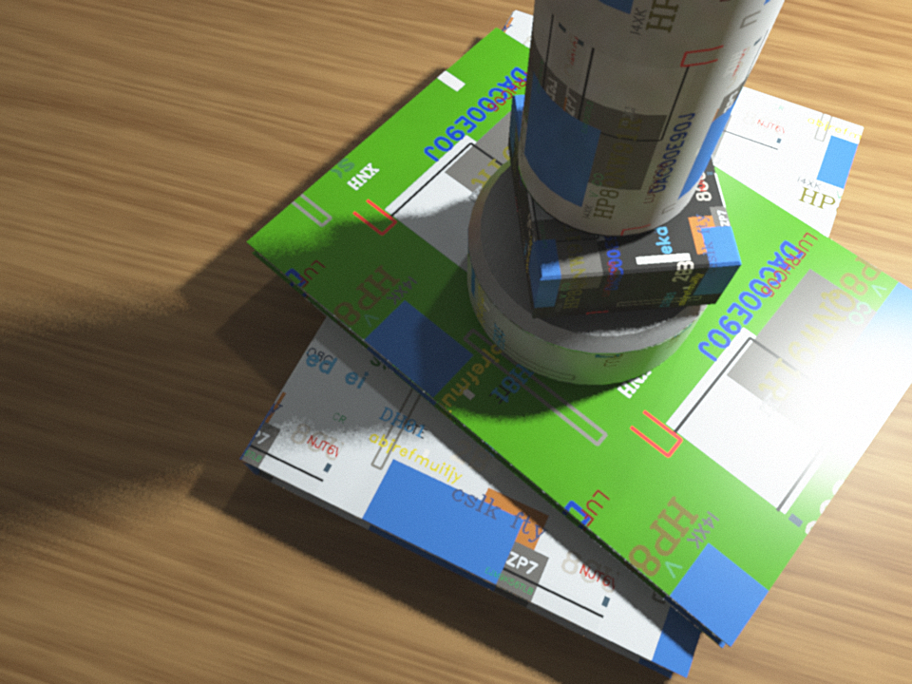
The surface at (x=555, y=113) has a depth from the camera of 18cm.
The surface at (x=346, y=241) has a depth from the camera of 29cm.
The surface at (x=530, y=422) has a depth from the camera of 26cm.
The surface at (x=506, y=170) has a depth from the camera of 26cm.
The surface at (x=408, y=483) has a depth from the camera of 26cm.
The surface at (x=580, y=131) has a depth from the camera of 18cm.
